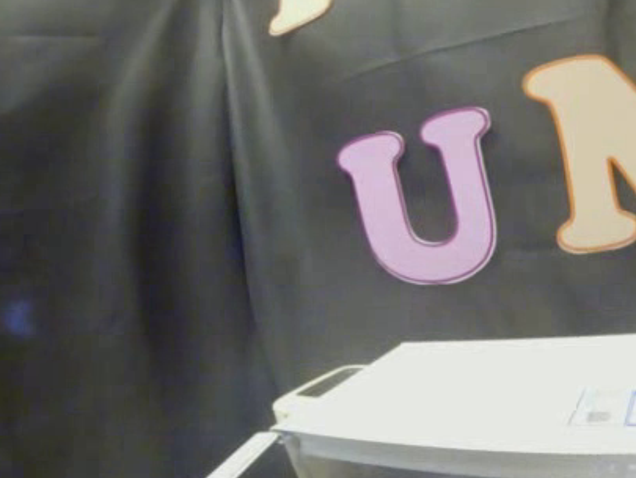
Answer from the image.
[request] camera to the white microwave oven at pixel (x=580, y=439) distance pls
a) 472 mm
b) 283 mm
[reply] b
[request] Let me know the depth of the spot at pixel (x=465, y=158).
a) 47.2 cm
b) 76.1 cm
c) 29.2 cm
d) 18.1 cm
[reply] b
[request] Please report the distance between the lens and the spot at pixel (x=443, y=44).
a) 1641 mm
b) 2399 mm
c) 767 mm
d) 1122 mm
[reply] c
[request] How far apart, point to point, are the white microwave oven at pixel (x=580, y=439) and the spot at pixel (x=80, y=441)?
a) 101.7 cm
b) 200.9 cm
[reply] a
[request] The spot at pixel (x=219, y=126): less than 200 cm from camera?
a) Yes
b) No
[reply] a
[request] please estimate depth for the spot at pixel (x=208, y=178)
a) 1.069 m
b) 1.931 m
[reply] a
